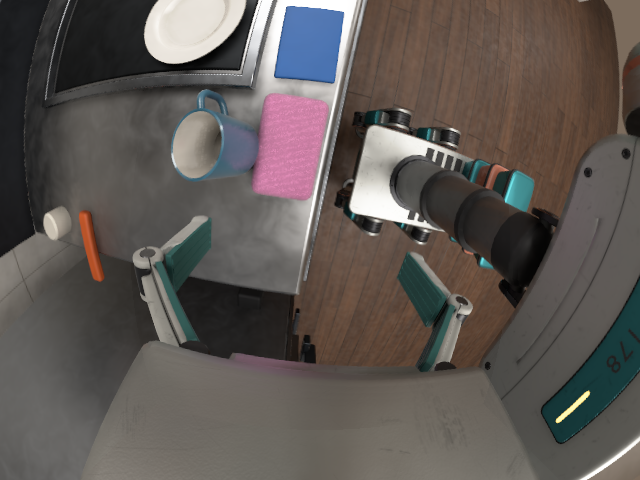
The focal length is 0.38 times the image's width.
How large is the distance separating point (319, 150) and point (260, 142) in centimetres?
8.5

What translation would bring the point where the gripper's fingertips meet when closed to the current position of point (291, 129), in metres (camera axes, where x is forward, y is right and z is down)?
(0.137, -0.032, -0.159)

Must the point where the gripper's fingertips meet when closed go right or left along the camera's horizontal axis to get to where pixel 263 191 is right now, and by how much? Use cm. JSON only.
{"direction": "left", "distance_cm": 7.6}

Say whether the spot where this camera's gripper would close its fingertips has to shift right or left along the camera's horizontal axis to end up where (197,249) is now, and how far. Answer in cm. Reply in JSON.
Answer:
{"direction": "left", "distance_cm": 7.1}

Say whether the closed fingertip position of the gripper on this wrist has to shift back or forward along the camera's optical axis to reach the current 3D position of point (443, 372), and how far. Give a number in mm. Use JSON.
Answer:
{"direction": "back", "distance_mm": 119}

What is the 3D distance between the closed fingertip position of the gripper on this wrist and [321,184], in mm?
226

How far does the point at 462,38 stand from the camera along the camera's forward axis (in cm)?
92.3

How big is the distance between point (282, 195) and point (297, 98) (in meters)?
0.143

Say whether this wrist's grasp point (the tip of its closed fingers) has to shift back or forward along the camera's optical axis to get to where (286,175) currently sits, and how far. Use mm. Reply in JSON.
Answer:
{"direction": "forward", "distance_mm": 164}

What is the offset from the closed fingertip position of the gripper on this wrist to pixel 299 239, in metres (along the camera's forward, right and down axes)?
(0.238, -0.028, -0.008)

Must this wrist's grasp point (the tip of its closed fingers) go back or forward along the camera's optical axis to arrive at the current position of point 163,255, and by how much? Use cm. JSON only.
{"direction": "back", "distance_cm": 6.3}

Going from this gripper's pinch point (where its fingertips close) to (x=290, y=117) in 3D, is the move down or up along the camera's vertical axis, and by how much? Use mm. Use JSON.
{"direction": "up", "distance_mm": 175}

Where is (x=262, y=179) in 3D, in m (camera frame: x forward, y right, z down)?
(0.337, -0.083, -0.088)

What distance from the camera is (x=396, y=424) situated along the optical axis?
0.126ft

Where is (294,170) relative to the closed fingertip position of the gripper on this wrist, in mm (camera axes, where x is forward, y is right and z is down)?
(162, -29, -106)

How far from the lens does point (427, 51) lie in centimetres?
98.3

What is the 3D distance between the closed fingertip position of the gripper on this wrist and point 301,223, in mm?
230

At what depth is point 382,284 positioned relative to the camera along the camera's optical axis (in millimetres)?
1615

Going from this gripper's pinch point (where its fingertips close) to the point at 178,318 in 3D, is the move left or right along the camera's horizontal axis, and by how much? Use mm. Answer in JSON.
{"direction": "left", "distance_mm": 43}

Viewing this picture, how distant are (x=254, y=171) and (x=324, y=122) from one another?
123mm
